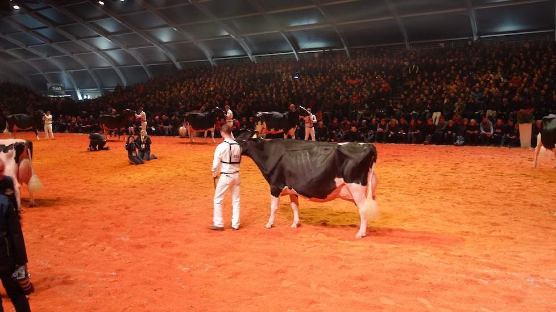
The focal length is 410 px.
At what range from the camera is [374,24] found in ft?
91.1

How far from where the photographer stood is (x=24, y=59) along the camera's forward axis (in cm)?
4606

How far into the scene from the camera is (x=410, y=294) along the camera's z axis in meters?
4.36

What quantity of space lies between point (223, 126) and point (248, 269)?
8.84ft

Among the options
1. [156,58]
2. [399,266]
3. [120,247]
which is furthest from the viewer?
[156,58]

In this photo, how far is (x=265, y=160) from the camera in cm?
723

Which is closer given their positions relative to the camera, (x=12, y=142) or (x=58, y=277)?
(x=58, y=277)

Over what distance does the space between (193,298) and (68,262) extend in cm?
230

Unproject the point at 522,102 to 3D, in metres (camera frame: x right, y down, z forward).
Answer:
(10.94, -2.38, 18.36)

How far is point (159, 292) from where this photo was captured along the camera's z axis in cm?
465

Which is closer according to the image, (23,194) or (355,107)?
(23,194)

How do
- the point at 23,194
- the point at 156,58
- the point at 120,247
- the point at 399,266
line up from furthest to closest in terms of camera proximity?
the point at 156,58, the point at 23,194, the point at 120,247, the point at 399,266

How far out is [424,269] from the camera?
197 inches

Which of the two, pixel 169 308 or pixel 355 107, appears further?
pixel 355 107

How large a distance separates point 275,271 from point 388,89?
1935 centimetres

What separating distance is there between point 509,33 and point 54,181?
25.9 meters

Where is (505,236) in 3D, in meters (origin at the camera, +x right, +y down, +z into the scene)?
(3.53, 1.25, 6.38)

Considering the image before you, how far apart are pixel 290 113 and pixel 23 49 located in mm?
38085

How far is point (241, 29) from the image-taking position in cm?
3262

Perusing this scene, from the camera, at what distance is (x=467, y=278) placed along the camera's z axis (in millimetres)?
4742

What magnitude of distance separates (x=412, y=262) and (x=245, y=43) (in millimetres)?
31231

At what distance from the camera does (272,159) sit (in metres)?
7.12

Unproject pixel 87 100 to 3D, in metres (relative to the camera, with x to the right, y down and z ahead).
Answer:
(-19.98, -5.81, 43.03)
